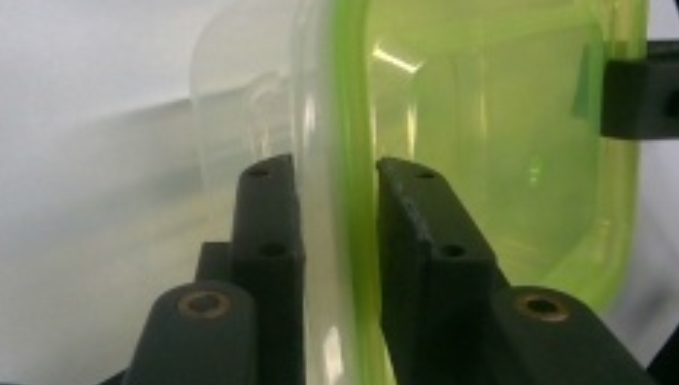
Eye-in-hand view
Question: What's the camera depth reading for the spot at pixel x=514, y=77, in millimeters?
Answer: 187 mm

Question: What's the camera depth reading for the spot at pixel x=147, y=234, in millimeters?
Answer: 141 mm

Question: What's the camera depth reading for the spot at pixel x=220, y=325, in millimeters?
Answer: 69 mm

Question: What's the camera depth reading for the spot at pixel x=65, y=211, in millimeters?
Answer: 129 mm

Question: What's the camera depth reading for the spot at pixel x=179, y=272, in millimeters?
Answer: 144 mm

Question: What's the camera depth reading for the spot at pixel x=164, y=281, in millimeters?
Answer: 141 mm

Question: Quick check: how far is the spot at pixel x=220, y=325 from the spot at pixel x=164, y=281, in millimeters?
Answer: 77 mm

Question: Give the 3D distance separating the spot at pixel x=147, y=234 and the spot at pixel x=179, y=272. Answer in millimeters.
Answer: 12 mm

